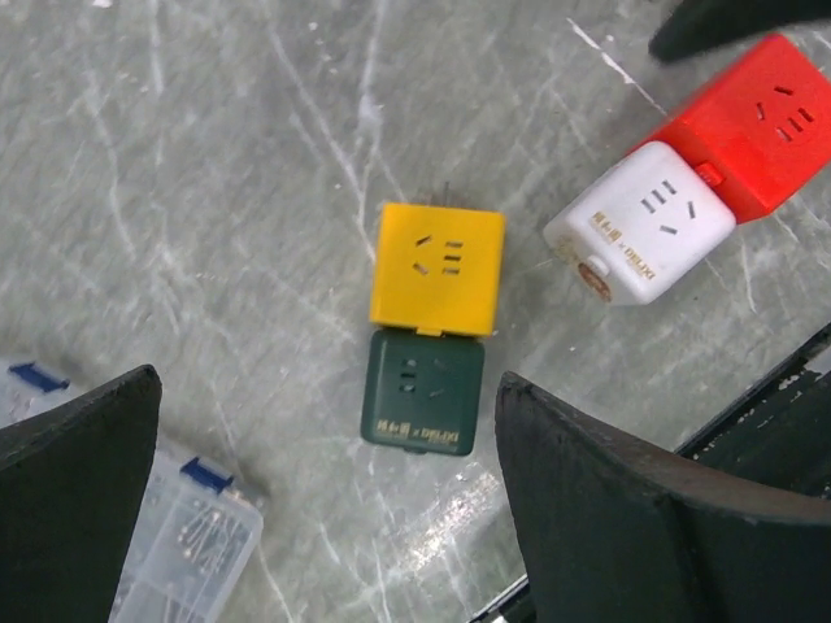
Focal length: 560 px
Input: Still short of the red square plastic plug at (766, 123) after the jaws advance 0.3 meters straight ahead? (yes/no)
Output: no
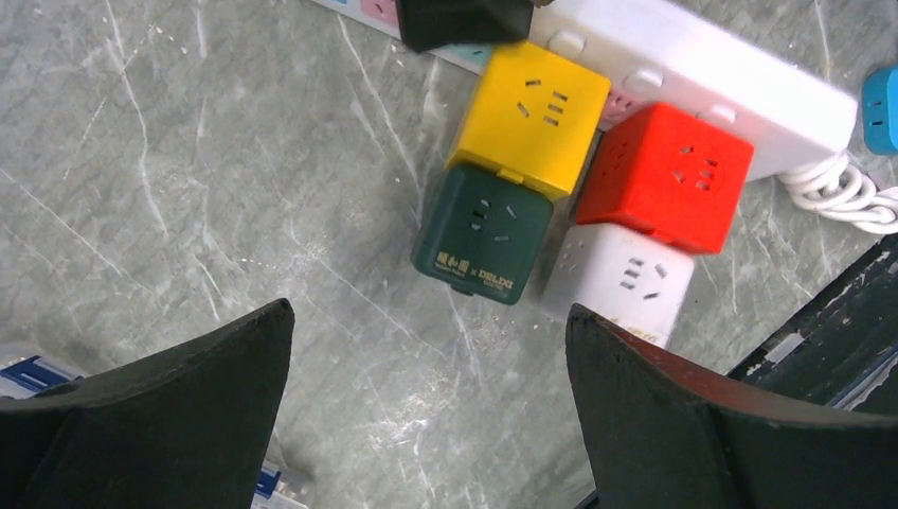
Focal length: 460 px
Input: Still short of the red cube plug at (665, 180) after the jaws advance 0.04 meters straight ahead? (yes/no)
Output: yes
